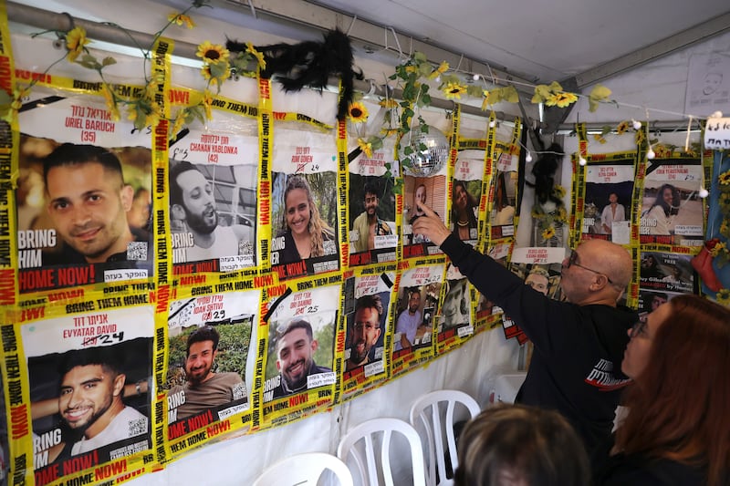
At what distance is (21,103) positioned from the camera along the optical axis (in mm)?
885

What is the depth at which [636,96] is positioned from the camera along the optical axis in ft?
8.02

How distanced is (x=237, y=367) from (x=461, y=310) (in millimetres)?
1268

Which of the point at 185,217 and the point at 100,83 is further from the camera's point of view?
the point at 185,217

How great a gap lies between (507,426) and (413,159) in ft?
3.50

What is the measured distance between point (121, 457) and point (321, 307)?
27.8 inches

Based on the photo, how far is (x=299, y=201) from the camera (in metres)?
1.42

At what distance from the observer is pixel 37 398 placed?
3.23 feet

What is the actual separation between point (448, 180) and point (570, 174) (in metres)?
1.11

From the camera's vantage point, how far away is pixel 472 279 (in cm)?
154

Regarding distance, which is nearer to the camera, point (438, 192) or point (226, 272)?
point (226, 272)

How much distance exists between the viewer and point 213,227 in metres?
1.23

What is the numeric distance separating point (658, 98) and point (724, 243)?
843 mm

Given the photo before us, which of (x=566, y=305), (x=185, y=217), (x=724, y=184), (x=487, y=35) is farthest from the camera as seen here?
(x=724, y=184)

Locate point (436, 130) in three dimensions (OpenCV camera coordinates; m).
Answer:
(0.27, -0.42, 1.64)

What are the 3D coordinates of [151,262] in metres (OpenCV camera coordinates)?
(-0.55, 0.05, 1.12)

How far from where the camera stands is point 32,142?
36.5 inches

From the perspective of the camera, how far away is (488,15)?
1.66 meters

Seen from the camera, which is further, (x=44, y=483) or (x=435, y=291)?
(x=435, y=291)

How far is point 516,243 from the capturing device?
2561 millimetres

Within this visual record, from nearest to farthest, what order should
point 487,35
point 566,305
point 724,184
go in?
point 566,305 → point 487,35 → point 724,184

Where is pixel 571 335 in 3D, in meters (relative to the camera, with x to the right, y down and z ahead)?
(0.66, 0.29, 1.39)

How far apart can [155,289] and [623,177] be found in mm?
2448
